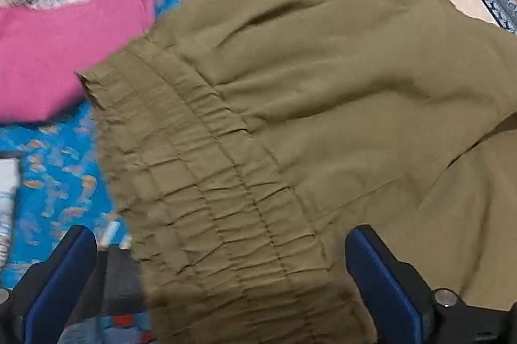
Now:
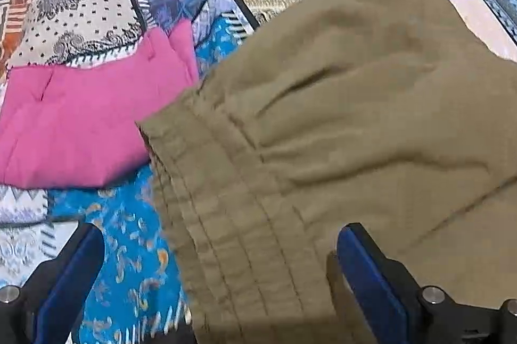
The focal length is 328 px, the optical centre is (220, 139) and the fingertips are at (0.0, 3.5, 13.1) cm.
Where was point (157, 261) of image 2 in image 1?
[82, 186]
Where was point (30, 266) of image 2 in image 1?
out of view
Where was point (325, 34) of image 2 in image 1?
out of view
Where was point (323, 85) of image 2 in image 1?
[289, 19]
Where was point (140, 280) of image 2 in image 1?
[62, 209]
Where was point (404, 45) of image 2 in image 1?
out of view
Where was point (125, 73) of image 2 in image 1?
[82, 12]
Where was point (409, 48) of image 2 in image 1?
out of view
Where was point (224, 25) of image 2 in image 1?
out of view
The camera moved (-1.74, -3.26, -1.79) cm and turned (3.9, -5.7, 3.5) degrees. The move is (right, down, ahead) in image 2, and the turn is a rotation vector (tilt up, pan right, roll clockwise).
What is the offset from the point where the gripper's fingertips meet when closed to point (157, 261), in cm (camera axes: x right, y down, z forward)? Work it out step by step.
In image 1: (82, 186)
Lens distortion: too large to triangulate
Depth ≈ 18.8 cm
Right of the camera ≈ -3.8 cm
Down from the camera ≈ 7.5 cm
From the fingertips = (right, down, depth) - fingertips = (-3.8, 7.5, 18.8) - (0.0, 3.5, 13.1) = (-3.8, 4.0, 5.7) cm
Would the fingertips close on that exact spot? no
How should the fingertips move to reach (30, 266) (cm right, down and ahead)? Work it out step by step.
In image 1: out of view, so can't triangulate
Depth ≈ 24.2 cm
Right of the camera ≈ -17.0 cm
Down from the camera ≈ 11.4 cm
From the fingertips = (right, down, depth) - fingertips = (-17.0, 11.4, 24.2) - (0.0, 3.5, 13.1) = (-17.0, 7.9, 11.1) cm
Would the fingertips close on that exact spot? no
